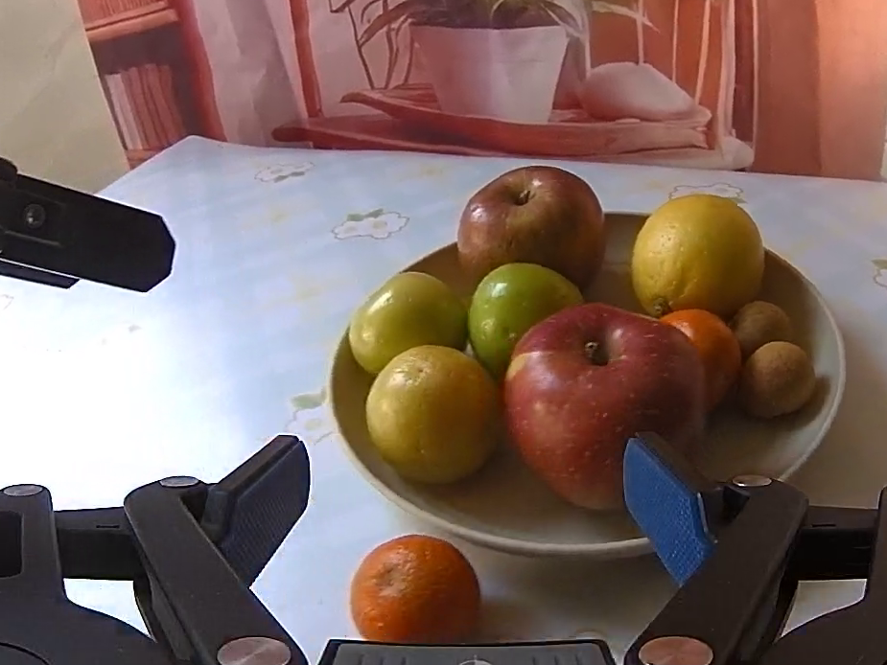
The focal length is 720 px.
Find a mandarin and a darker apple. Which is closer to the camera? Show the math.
Mandarin: at (414, 586), depth ~ 17.8 cm
Darker apple: at (531, 222), depth ~ 28.6 cm
Compare the depths: 17.8 < 28.6
Closer to the camera: mandarin
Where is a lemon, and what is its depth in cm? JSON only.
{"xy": [697, 256], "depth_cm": 25.9}
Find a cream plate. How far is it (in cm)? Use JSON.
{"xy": [827, 366], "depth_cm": 23.4}
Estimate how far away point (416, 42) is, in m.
0.595
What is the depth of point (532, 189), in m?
0.300
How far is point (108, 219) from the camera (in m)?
0.141
